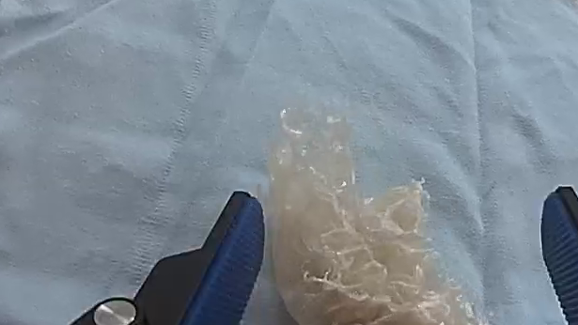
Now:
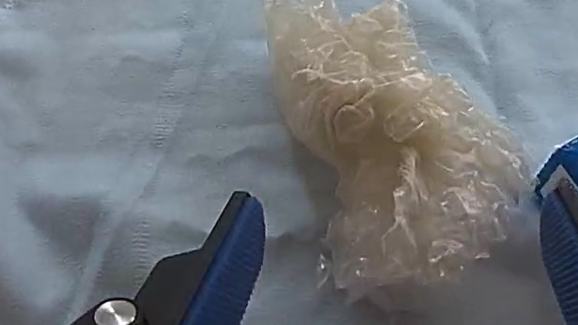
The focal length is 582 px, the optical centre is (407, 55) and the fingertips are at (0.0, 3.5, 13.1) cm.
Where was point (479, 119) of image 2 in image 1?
out of view
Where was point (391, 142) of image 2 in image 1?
out of view
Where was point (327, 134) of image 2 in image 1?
out of view
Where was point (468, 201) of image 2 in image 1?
out of view
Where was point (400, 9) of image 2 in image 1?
[422, 202]
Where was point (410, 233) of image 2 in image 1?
out of view
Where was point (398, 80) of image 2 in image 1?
[415, 304]
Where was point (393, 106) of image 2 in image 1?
out of view
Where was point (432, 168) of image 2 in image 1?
out of view
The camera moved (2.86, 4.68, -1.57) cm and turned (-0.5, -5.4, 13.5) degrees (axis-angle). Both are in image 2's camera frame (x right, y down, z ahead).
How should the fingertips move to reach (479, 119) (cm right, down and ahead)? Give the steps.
Same point in image 1: out of view, so can't triangulate
Estimated depth: about 14.5 cm
Right of the camera = (x - centre x) * depth / focal length = (479 - 407) * 14.5 / 582 = 1.8 cm
Down from the camera = (y - centre y) * depth / focal length = (119 - 55) * 14.5 / 582 = 1.6 cm
From the fingertips = (right, down, depth) - fingertips = (1.8, 1.6, 14.5) - (0.0, 3.5, 13.1) = (1.8, -1.9, 1.4) cm
Would closing now pinch that exact spot? no
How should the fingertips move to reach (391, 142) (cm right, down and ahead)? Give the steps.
Same point in image 1: out of view, so can't triangulate
Estimated depth: about 13.5 cm
Right of the camera = (x - centre x) * depth / focal length = (391 - 407) * 13.5 / 582 = -0.4 cm
Down from the camera = (y - centre y) * depth / focal length = (142 - 55) * 13.5 / 582 = 2.0 cm
From the fingertips = (right, down, depth) - fingertips = (-0.4, 2.0, 13.5) - (0.0, 3.5, 13.1) = (-0.4, -1.5, 0.4) cm
Would closing now pinch that exact spot? maybe
